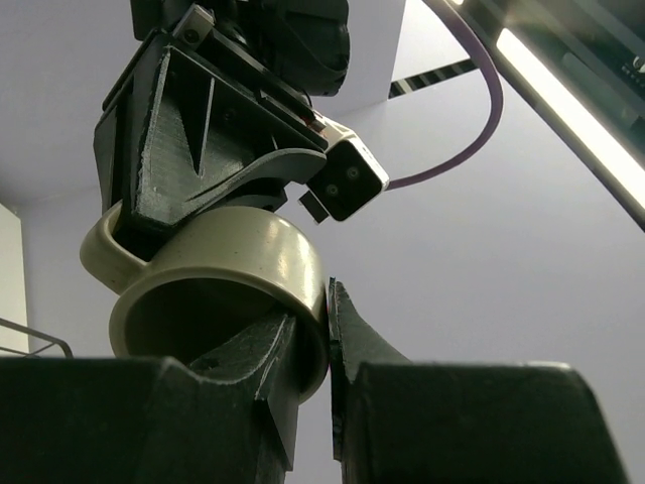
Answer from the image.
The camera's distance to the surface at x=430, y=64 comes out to 110 centimeters.
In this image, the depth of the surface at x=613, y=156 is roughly 168 centimeters.
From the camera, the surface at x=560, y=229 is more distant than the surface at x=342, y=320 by 72 centimeters.
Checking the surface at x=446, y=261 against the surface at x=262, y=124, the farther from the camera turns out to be the surface at x=446, y=261.
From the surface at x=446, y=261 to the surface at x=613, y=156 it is 139 centimeters.
